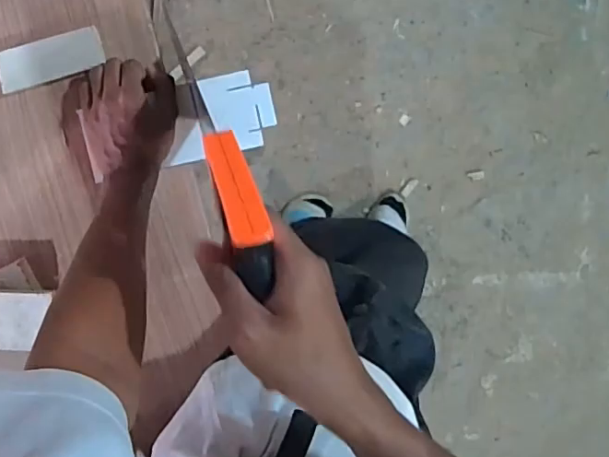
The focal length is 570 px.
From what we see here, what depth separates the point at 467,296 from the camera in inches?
60.05

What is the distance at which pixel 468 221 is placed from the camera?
4.863ft

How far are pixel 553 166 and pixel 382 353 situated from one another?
3.989 ft

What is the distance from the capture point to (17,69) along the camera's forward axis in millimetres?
528

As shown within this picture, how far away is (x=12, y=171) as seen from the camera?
0.568 meters

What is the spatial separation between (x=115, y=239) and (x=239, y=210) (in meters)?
0.148

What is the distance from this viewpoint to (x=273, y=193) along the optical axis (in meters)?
1.393

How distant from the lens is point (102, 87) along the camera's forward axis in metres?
0.519

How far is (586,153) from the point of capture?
5.042 feet

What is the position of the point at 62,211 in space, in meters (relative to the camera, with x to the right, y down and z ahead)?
(-0.263, -0.017, 0.580)

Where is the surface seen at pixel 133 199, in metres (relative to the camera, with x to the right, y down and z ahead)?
(-0.153, -0.026, 0.494)

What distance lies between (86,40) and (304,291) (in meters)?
0.392

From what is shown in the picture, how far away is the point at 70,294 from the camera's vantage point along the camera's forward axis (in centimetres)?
36.2

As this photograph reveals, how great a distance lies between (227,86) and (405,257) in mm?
423

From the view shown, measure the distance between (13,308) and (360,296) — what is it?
14.43 inches

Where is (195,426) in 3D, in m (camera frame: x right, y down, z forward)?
(-0.092, 0.180, 0.484)

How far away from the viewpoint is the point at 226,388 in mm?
499
